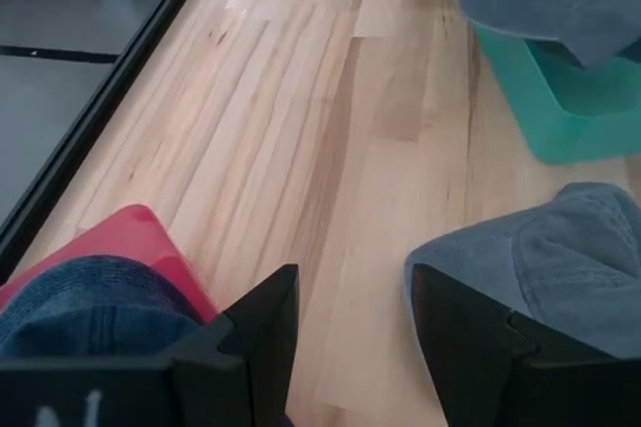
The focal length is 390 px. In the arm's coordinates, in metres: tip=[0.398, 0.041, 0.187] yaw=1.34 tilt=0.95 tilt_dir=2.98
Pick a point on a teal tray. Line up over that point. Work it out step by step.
Teal tray: at (616, 119)
Going straight down, the gripper lands at: (366, 398)
Error right in the image ≈ 0.205 m
Error up in the image ≈ 0.181 m
Image right, in the arm's axes = (cos(yaw), sin(yaw)) = (cos(1.34), sin(1.34)) = (0.229, 0.973)
Image up, in the arm's axes = (-sin(yaw), cos(yaw)) = (-0.973, 0.229)
Move = error right × image right + error up × image up = 0.205 × (0.229, 0.973) + 0.181 × (-0.973, 0.229) = (-0.129, 0.241) m
Goal = tip + move = (0.398, 0.041) + (-0.129, 0.241) = (0.269, 0.282) m
Distance to move = √((-0.129)² + 0.241²) = 0.273 m
Already lined up (within 0.02 m)? 0.273 ≥ 0.02, so no
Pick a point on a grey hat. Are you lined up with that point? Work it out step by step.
Grey hat: at (571, 260)
Going straight down, the gripper lands at: (366, 398)
Error right in the image ≈ 0.139 m
Error up in the image ≈ 0.072 m
Image right, in the arm's axes = (cos(yaw), sin(yaw)) = (cos(1.34), sin(1.34)) = (0.229, 0.973)
Image up, in the arm's axes = (-sin(yaw), cos(yaw)) = (-0.973, 0.229)
Move = error right × image right + error up × image up = 0.139 × (0.229, 0.973) + 0.072 × (-0.973, 0.229) = (-0.038, 0.152) m
Goal = tip + move = (0.398, 0.041) + (-0.038, 0.152) = (0.360, 0.193) m
Distance to move = √((-0.038)² + 0.152²) = 0.157 m
Lined up (within 0.02 m)? 0.157 ≥ 0.02, so no
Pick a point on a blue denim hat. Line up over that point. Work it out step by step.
Blue denim hat: at (99, 307)
Going straight down, the gripper lands at: (366, 398)
Error right in the image ≈ -0.140 m
Error up in the image ≈ 0.030 m
Image right, in the arm's axes = (cos(yaw), sin(yaw)) = (cos(1.34), sin(1.34)) = (0.229, 0.973)
Image up, in the arm's axes = (-sin(yaw), cos(yaw)) = (-0.973, 0.229)
Move = error right × image right + error up × image up = -0.140 × (0.229, 0.973) + 0.030 × (-0.973, 0.229) = (-0.061, -0.129) m
Goal = tip + move = (0.398, 0.041) + (-0.061, -0.129) = (0.337, -0.088) m
Distance to move = √((-0.061)² + (-0.129)²) = 0.143 m
Already lined up (within 0.02 m)? 0.143 ≥ 0.02, so no
